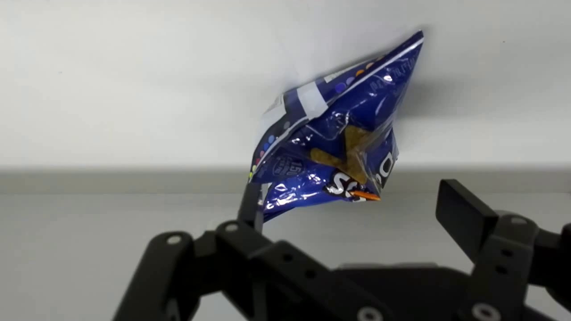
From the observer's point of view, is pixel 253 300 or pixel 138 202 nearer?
pixel 253 300

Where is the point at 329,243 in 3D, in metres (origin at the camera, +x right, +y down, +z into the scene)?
(0.047, 0.094, 0.373)

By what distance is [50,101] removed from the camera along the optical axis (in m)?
0.284

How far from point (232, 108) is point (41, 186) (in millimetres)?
330

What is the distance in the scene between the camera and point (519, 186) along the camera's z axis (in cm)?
38.0

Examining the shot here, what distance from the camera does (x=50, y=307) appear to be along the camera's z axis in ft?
1.245

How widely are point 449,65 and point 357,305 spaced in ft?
0.706

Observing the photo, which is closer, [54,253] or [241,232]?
[241,232]

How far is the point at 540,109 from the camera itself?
271mm

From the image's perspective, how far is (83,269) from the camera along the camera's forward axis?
399mm

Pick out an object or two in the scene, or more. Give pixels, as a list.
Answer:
- crinkled blue packet [330, 131]

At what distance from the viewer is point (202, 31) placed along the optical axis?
0.710ft

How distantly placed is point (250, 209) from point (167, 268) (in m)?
0.043

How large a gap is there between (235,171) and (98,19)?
21.0 cm

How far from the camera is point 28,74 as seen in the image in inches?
10.16

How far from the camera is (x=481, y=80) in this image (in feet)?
0.801

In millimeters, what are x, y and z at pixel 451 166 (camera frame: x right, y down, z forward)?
(178, 6, 358)
